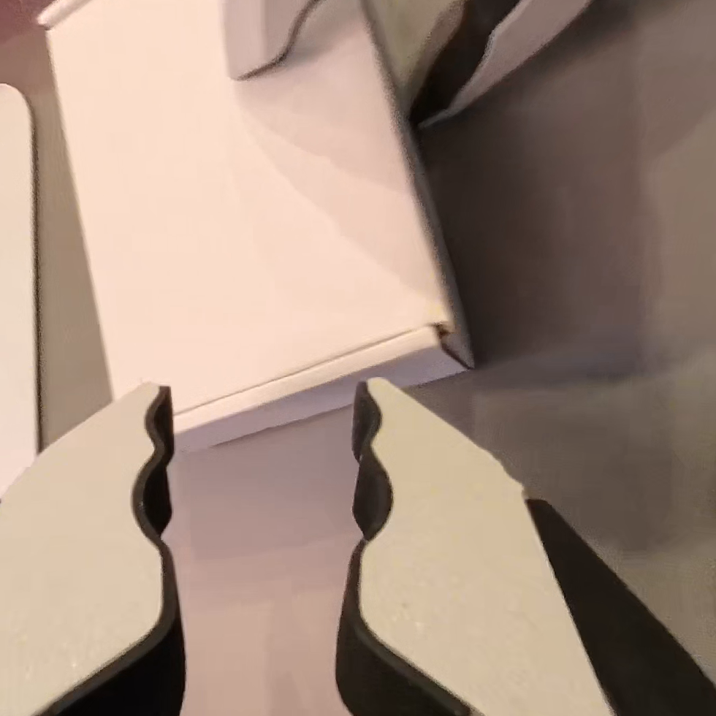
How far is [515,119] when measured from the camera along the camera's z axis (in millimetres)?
209

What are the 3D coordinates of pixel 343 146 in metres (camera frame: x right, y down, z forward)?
(-0.007, -0.054, 0.166)

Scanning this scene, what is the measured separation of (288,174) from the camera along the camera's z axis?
16.9 centimetres

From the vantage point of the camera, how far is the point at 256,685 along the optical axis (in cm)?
20.3

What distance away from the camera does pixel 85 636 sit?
6.2 centimetres

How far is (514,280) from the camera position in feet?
0.656

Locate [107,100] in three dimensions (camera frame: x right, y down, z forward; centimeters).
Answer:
(-8.4, -8.2, 19.2)

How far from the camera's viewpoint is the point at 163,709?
2.62 inches

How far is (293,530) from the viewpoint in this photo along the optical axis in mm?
208

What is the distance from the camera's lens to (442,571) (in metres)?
0.079

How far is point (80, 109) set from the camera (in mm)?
196

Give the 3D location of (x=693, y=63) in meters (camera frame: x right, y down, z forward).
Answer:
(0.089, -0.079, 0.195)
